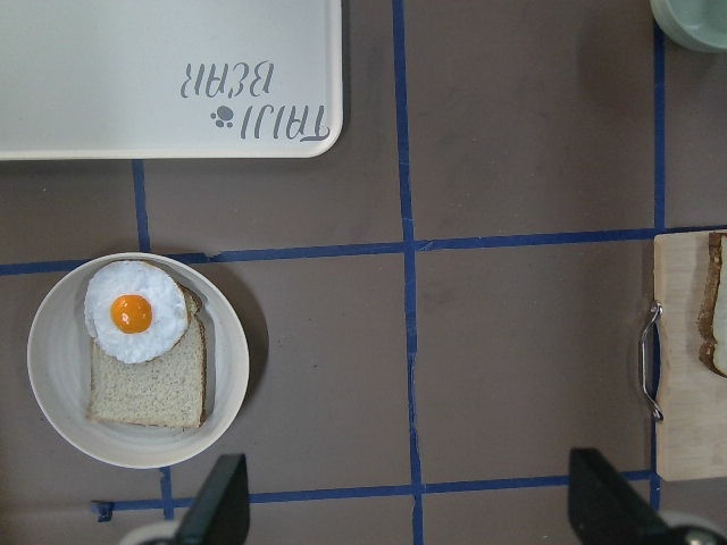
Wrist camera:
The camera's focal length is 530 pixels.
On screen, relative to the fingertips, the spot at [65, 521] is lower.
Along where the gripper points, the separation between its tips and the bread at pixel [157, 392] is 0.32 meters.
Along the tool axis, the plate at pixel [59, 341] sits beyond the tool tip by 0.33 meters.
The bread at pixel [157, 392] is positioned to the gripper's left.
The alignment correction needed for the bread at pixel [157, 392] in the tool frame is 0.21 meters to the left and 0.09 meters down.
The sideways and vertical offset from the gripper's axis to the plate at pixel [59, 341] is 0.30 meters to the left and 0.04 meters down.
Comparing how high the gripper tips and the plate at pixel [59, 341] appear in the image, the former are lower.
